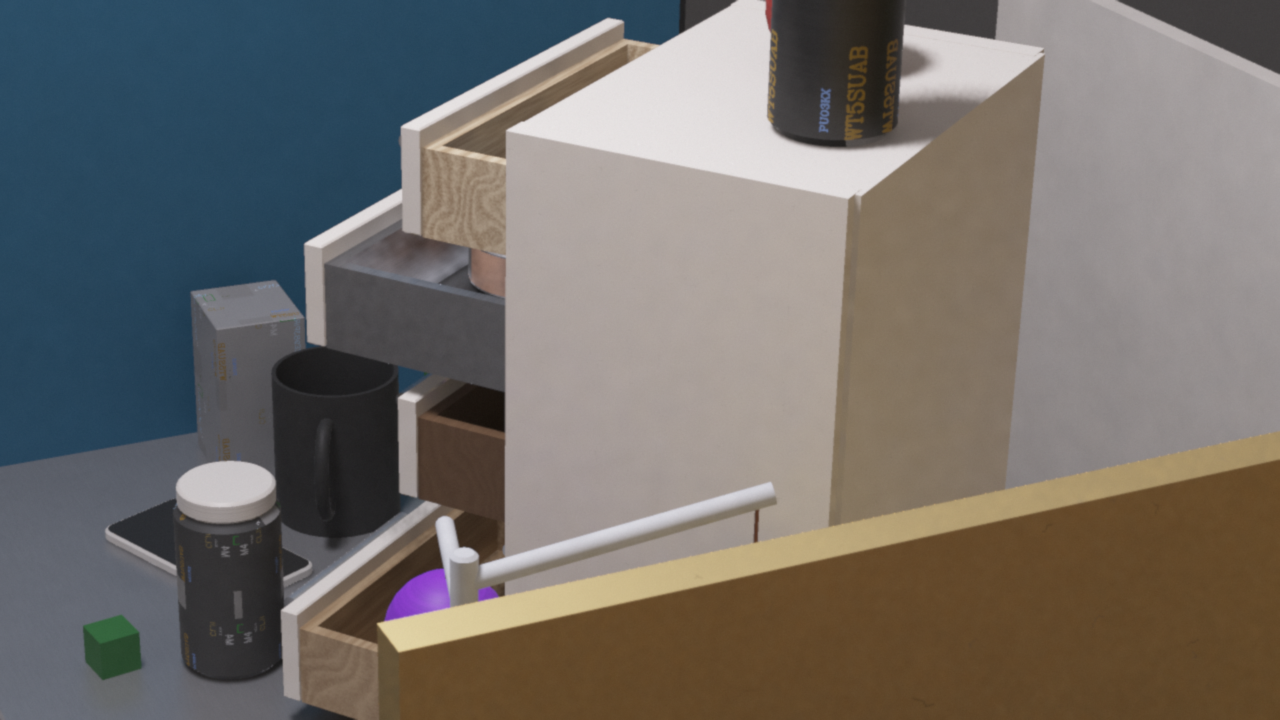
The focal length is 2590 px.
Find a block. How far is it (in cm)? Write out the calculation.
Location: (112, 647)
Opposite edges: (104, 619), (120, 674)
Size in the image = √((120 − 104)² + (674 − 619)²) = 57 px
Real size ≈ 3.7 cm
Depth = focal length × real size ÷ size in the image = 2590 × 3.7 ÷ 57 = 168.1 cm
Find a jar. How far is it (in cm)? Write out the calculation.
Location: (229, 569)
Opposite edges: (224, 461), (235, 678)
Size in the image = √((235 − 224)² + (678 − 461)²) = 217 px
Real size ≈ 14.1 cm
Depth = focal length × real size ÷ size in the image = 2590 × 14.1 ÷ 217 = 168.3 cm
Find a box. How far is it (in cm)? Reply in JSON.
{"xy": [240, 367], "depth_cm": 190.4}
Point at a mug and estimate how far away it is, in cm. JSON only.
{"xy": [335, 442], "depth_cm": 183.8}
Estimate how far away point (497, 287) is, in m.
1.577
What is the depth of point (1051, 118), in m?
2.183
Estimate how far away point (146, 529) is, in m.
1.857
